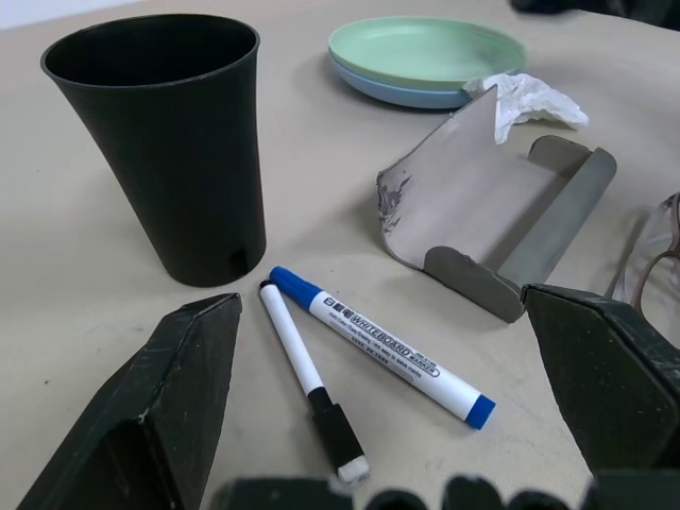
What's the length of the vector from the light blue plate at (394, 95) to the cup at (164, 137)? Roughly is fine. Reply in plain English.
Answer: My estimate is 0.23 m.
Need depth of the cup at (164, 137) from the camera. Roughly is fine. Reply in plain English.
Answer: It's 0.15 m away.
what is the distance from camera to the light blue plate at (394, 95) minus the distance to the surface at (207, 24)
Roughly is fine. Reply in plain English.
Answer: 0.15 m.
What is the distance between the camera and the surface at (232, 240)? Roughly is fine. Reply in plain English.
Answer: Looks like 0.20 m.
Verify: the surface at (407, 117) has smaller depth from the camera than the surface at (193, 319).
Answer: no
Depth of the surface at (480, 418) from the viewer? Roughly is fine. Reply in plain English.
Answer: The surface at (480, 418) sits about 0.16 m away.
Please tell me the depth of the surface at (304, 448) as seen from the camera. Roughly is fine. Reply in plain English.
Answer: Estimated at 0.16 m.
